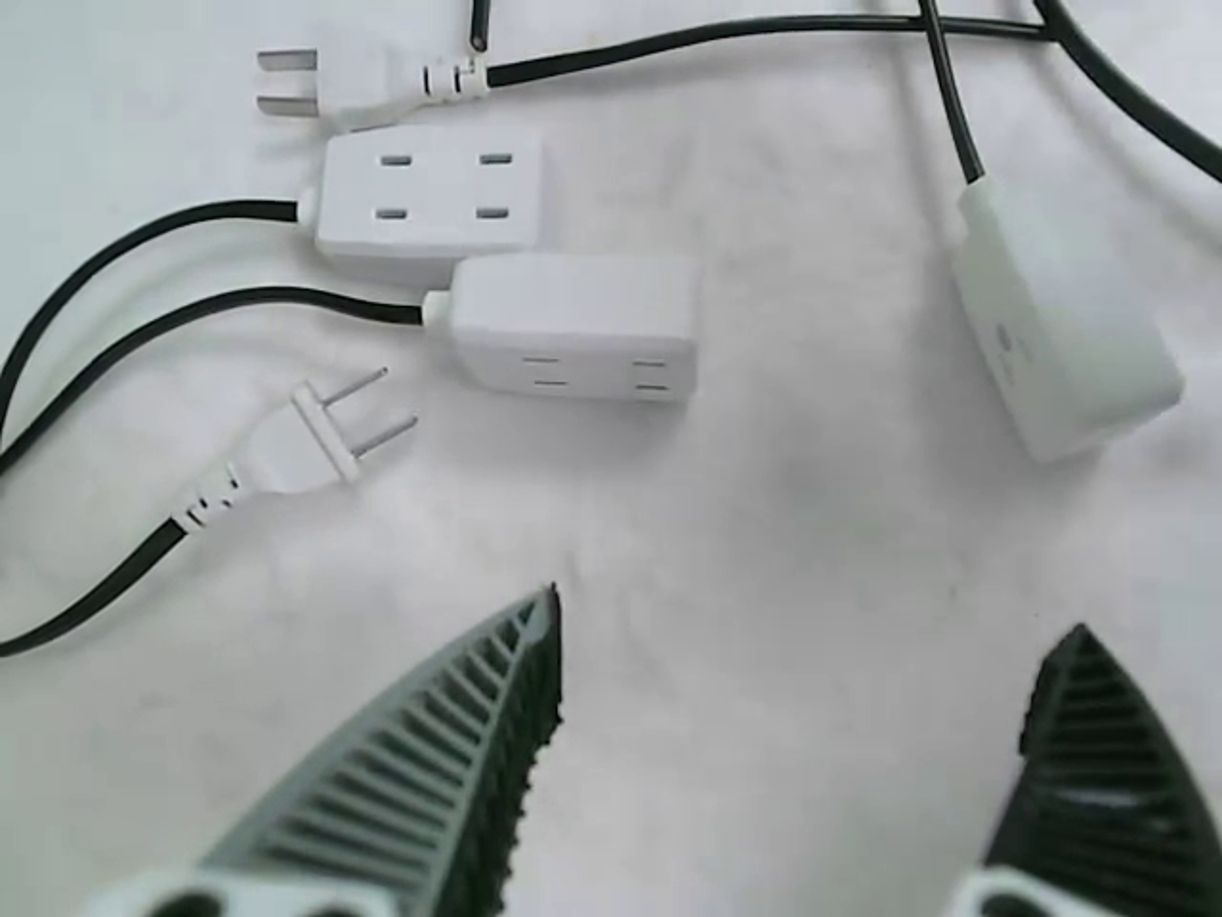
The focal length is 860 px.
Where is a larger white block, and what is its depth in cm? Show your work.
Pixel: (1060, 316)
Edge pixels: (987, 178), (1115, 434)
Apparent size = sqrt((1115 - 987)**2 + (434 - 178)**2) = 286 px
Actual size ~ 5.3 cm
Distance = focal length * actual size / apparent size = 860 * 5.3 / 286 = 15.9 cm
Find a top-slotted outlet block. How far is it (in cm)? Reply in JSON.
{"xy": [430, 191], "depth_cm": 17.0}
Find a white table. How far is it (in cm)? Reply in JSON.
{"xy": [802, 490], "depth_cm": 17.3}
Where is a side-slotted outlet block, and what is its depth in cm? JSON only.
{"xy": [573, 327], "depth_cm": 15.4}
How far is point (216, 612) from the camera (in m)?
0.181
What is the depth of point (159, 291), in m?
0.192
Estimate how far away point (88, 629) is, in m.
0.184
